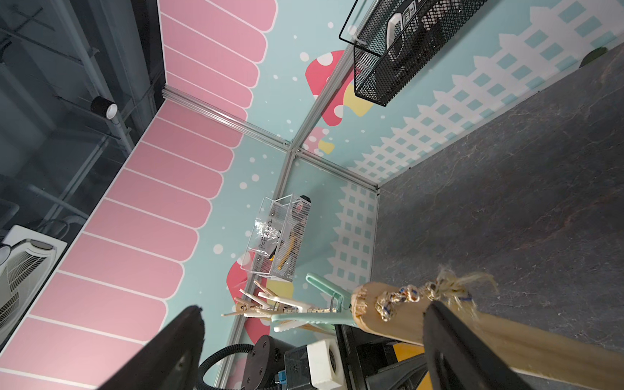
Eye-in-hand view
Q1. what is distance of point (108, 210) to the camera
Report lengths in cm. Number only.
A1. 75

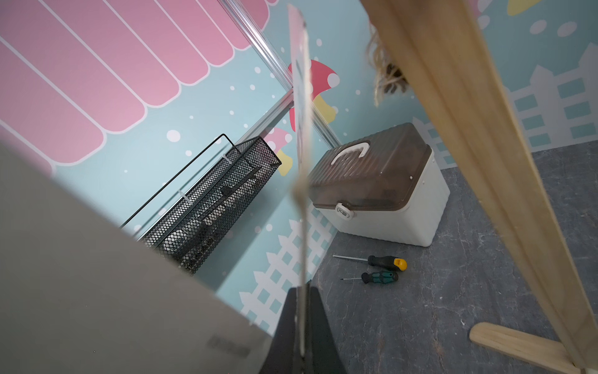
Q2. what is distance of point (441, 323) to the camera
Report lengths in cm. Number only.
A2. 35

